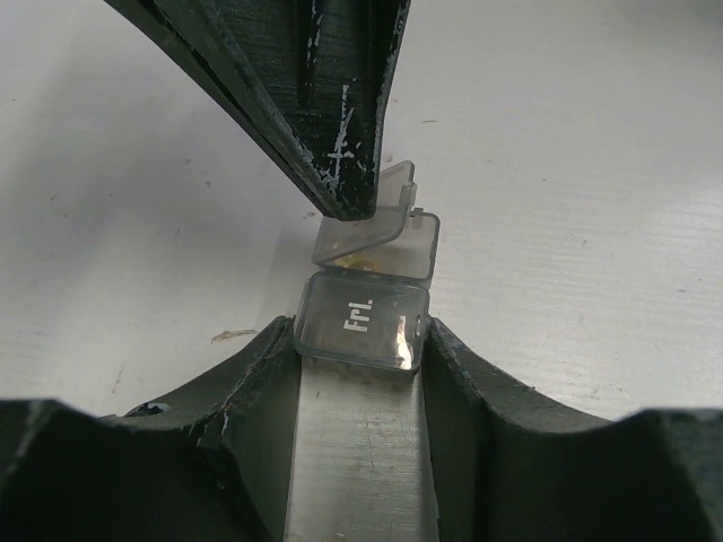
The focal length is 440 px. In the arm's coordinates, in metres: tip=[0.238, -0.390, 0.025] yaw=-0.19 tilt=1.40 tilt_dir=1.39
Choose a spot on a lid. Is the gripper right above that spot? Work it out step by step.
Lid: at (359, 321)
Where the gripper would land: (362, 329)
Offset right in the image ~ 0.000 m
Offset up in the image ~ -0.005 m
Image right, in the arm's axes = (cos(yaw), sin(yaw)) = (cos(-0.19), sin(-0.19)) = (0.982, -0.189)
Image up, in the arm's axes = (-sin(yaw), cos(yaw)) = (0.189, 0.982)
Move = offset right * image right + offset up * image up = 0.000 * (0.982, -0.189) + (-0.005) * (0.189, 0.982) = (-0.001, -0.005) m
Target = tip + move = (0.238, -0.390) + (-0.001, -0.005) = (0.237, -0.395) m
Distance to move = sqrt((-0.001)**2 + (-0.005)**2) = 0.005 m
Lined up (within 0.02 m)? 0.005 < 0.02, so yes
